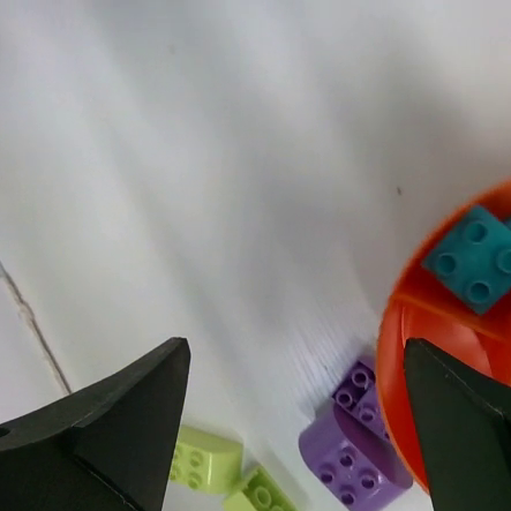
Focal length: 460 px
Input: Of the two sideways gaps around the purple bricks at pixel column 359, row 443, is the gap to the left border the larger one?
Output: yes
Input: Would shoving the bowl at pixel column 390, row 369 rightward bring it closer to the middle of the picture?
Output: no
Input: To get the yellow-green bricks at pixel column 239, row 486 sliding away from the purple bricks at pixel column 359, row 443, which side of it do I hit, left or right, camera view?
Output: right
